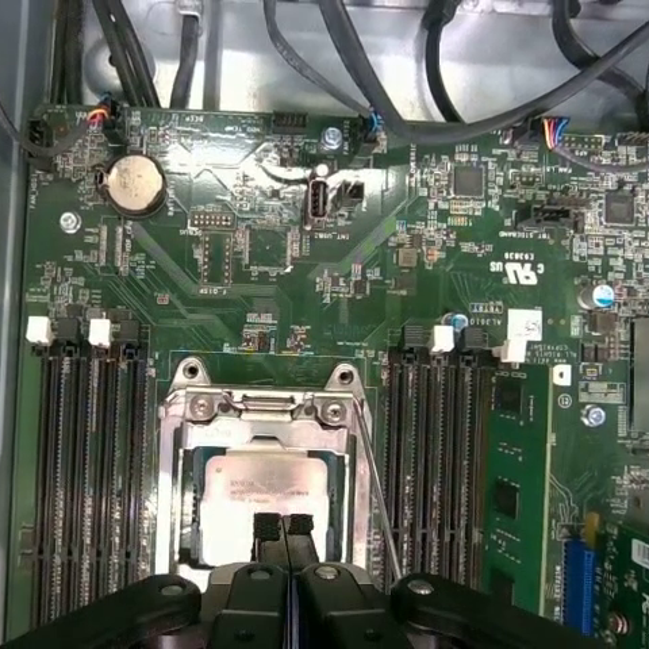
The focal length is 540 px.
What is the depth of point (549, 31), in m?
0.216
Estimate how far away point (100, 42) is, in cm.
21.2
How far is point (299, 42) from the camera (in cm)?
21.2
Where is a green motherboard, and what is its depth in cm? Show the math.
Pixel: (479, 276)
Edge pixels: (20, 372), (632, 372)
Span in pixels = 632 − 20 = 612 px
Actual span ≈ 22.3 cm
Depth = focal length × actual span ÷ span in pixels = 540 × 22.3 ÷ 612 = 19.7 cm
